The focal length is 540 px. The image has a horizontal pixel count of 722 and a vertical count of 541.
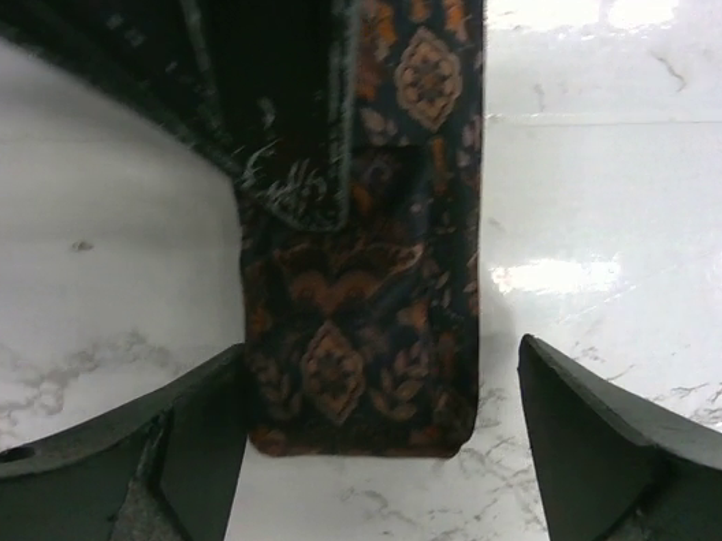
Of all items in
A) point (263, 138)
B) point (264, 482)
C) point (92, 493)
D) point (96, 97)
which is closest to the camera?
point (92, 493)

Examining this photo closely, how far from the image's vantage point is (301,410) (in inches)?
4.79

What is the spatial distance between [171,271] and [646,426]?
12.0 cm

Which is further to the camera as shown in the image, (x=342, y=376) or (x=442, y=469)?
(x=442, y=469)

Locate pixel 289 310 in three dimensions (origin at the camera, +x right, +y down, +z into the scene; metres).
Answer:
(-0.016, 0.009, 0.122)

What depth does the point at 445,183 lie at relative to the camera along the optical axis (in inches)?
4.93

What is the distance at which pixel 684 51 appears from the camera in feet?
0.45

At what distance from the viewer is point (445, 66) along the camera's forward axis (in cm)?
12.4

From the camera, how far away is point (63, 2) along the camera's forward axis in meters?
0.09

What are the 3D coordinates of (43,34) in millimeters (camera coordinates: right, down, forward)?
(-49, -36, 85)

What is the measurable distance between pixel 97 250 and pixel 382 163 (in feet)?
0.27

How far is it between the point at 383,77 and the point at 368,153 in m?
0.02

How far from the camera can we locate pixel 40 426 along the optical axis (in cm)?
15.8

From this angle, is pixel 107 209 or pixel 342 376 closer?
pixel 342 376

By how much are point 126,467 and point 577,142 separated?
0.426ft

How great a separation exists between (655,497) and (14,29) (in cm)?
11.4

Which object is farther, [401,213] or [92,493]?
[401,213]

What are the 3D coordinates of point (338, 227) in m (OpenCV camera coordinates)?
(-0.005, -0.010, 0.122)

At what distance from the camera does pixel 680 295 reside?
0.15m

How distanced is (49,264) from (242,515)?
3.67 inches

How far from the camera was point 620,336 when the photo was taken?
0.515 feet

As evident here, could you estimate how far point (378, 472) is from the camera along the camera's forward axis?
0.17 meters

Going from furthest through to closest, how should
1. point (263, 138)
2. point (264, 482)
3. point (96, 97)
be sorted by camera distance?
point (264, 482)
point (96, 97)
point (263, 138)
